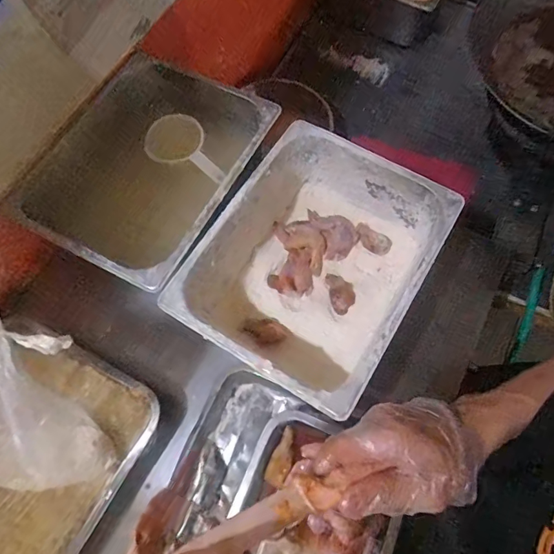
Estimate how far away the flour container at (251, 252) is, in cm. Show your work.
Opposite edges: (370, 151), (248, 366)
Real size ≈ 33.9 cm
Apparent size = √((370 − 248)² + (366 − 151)²) = 247 px
Focal length ≈ 430 px
Depth = focal length × real size ÷ apparent size = 430 × 33.9 ÷ 247 = 59.0 cm
